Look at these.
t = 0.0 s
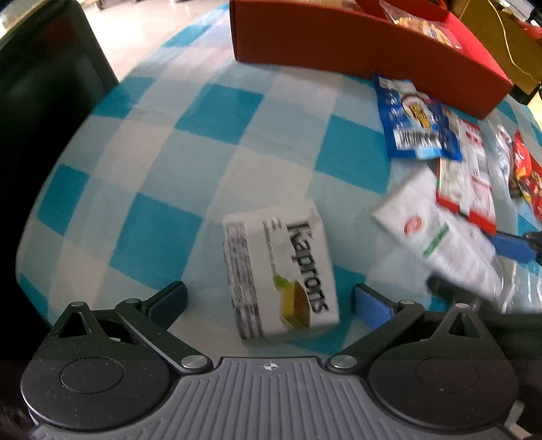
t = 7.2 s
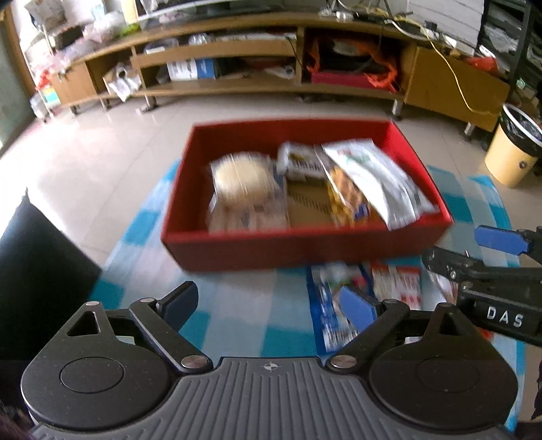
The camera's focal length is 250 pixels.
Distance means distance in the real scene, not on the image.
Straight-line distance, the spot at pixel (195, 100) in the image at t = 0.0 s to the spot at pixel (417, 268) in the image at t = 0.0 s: 21.2 cm.
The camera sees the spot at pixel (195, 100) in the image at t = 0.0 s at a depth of 18.4 cm.
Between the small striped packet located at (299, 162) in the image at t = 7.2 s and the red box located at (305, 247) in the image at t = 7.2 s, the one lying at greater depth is the small striped packet.
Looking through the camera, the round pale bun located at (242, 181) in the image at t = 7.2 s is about 24.9 cm away.
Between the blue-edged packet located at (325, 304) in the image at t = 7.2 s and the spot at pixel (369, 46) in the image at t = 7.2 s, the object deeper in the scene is the spot at pixel (369, 46) in the image at t = 7.2 s.
